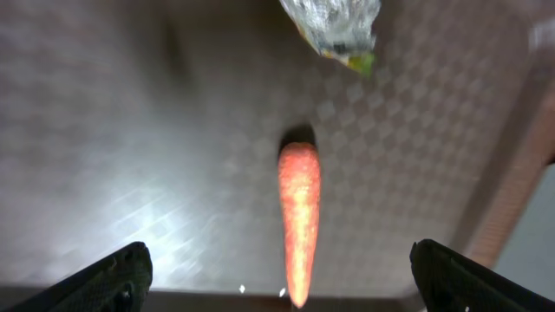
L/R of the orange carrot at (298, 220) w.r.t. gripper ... Right
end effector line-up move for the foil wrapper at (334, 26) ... 2.7 cm right, 6.9 cm up
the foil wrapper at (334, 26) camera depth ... 13.5 cm
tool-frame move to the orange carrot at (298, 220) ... 1.3 cm right, 4.6 cm down, 7.6 cm forward
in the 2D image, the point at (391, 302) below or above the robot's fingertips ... Below
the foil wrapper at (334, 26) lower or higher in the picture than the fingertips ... Higher
